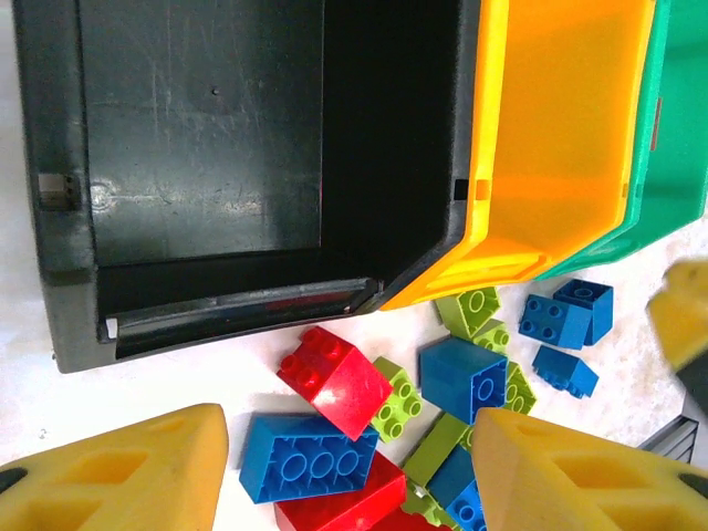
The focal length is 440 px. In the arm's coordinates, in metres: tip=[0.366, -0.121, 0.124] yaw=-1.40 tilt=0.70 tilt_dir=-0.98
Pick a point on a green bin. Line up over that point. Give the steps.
Green bin: at (680, 133)
Spot straight below the gripper: (228, 340)
Error right in the picture ≈ 0.305 m
Error up in the picture ≈ 0.086 m
Picture right, in the arm's axes = (cos(yaw), sin(yaw)) = (cos(-1.40), sin(-1.40)) = (0.170, -0.985)
Picture up, in the arm's axes = (-sin(yaw), cos(yaw)) = (0.985, 0.170)
Move = error right × picture right + error up × picture up = 0.305 × (0.170, -0.985) + 0.086 × (0.985, 0.170) = (0.137, -0.286) m
Target = tip + move = (0.366, -0.121) + (0.137, -0.286) = (0.503, -0.407) m
Length of the move = √(0.137² + (-0.286)²) = 0.317 m
Lined up already (within 0.02 m)? 0.317 ≥ 0.02, so no
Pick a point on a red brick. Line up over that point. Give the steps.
Red brick: at (332, 376)
Spot straight below the gripper: (228, 340)
Error right in the picture ≈ 0.049 m
Error up in the picture ≈ -0.031 m
Picture right, in the arm's axes = (cos(yaw), sin(yaw)) = (cos(-1.40), sin(-1.40)) = (0.170, -0.985)
Picture up, in the arm's axes = (-sin(yaw), cos(yaw)) = (0.985, 0.170)
Move = error right × picture right + error up × picture up = 0.049 × (0.170, -0.985) + (-0.031) × (0.985, 0.170) = (-0.022, -0.054) m
Target = tip + move = (0.366, -0.121) + (-0.022, -0.054) = (0.344, -0.175) m
Length of the move = √((-0.022)² + (-0.054)²) = 0.058 m
Lined up already (within 0.02 m)? 0.058 ≥ 0.02, so no
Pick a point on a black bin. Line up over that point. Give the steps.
Black bin: at (199, 133)
Spot straight below the gripper: (228, 340)
Error right in the picture ≈ 0.007 m (measured in the arm's xy plane; from this camera angle, the point appears left of the landing spot)
Error up in the picture ≈ 0.071 m
Picture right, in the arm's axes = (cos(yaw), sin(yaw)) = (cos(-1.40), sin(-1.40)) = (0.170, -0.985)
Picture up, in the arm's axes = (-sin(yaw), cos(yaw)) = (0.985, 0.170)
Move = error right × picture right + error up × picture up = 0.007 × (0.170, -0.985) + 0.071 × (0.985, 0.170) = (0.071, 0.005) m
Target = tip + move = (0.366, -0.121) + (0.071, 0.005) = (0.437, -0.116) m
Length of the move = √(0.071² + 0.005²) = 0.071 m
Lined up already (within 0.02 m)? 0.071 ≥ 0.02, so no
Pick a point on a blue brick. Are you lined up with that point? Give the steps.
Blue brick: at (304, 459)
Spot straight below the gripper: (228, 340)
Error right in the picture ≈ 0.040 m
Error up in the picture ≈ -0.073 m
Picture right, in the arm's axes = (cos(yaw), sin(yaw)) = (cos(-1.40), sin(-1.40)) = (0.170, -0.985)
Picture up, in the arm's axes = (-sin(yaw), cos(yaw)) = (0.985, 0.170)
Move = error right × picture right + error up × picture up = 0.040 × (0.170, -0.985) + (-0.073) × (0.985, 0.170) = (-0.065, -0.052) m
Target = tip + move = (0.366, -0.121) + (-0.065, -0.052) = (0.301, -0.173) m
Length of the move = √((-0.065)² + (-0.052)²) = 0.083 m
Lined up (within 0.02 m)? 0.083 ≥ 0.02, so no
